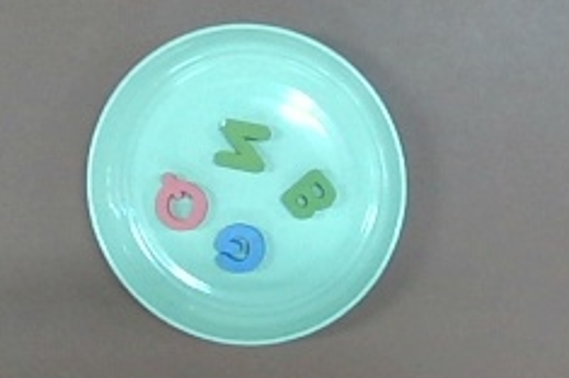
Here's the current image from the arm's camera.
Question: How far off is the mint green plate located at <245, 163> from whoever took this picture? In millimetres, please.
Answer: 599 millimetres

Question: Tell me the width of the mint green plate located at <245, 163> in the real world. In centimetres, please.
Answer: 19.7 centimetres

